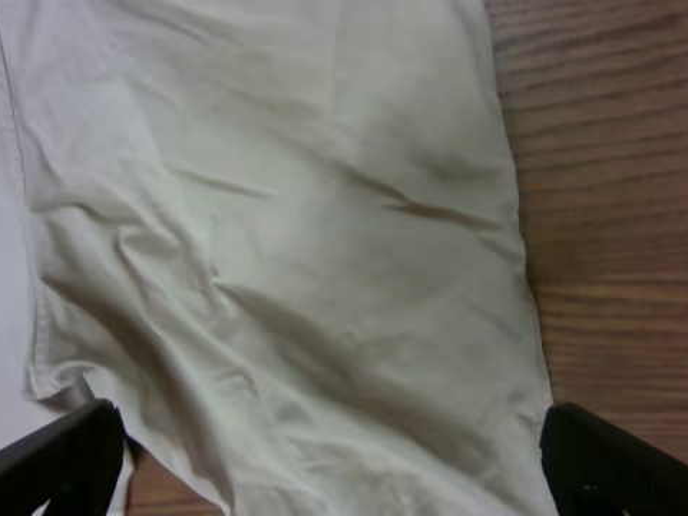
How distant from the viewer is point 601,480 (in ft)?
0.253

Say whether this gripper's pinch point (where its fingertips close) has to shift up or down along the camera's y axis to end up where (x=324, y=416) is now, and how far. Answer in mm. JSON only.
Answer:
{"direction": "down", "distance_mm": 66}

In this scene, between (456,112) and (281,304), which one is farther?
(281,304)

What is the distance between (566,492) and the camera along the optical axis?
8.8 cm

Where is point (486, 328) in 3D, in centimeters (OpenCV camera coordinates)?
(7.9, 3.9, 26.0)

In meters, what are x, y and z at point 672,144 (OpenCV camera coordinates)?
(0.152, -0.053, 0.217)

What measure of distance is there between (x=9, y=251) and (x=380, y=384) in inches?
10.20

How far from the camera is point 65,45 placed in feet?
0.834

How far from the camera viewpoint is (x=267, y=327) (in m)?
0.284

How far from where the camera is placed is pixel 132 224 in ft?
0.917

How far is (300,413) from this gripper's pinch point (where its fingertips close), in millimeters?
215

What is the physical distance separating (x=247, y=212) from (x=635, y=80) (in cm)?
20.2

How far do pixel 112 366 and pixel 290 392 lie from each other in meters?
0.127

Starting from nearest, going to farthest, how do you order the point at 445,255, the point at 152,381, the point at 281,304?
1. the point at 445,255
2. the point at 281,304
3. the point at 152,381

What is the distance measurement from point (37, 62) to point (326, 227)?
0.192m

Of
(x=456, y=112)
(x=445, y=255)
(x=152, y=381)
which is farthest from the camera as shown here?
(x=152, y=381)

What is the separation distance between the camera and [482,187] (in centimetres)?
23.8

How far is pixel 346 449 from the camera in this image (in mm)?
300

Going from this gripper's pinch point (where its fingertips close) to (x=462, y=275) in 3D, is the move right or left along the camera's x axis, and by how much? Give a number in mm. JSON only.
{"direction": "right", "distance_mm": 67}

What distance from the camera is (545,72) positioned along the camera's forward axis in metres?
0.218

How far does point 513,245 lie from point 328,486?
0.199m

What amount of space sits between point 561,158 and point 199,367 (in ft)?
0.802

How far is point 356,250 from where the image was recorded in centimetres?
26.0

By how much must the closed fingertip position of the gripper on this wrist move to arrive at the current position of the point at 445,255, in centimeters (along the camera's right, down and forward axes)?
(5.7, -3.6, 15.7)

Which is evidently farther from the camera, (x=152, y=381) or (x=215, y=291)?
(x=152, y=381)

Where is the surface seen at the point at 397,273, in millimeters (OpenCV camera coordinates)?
(30, 8, 260)
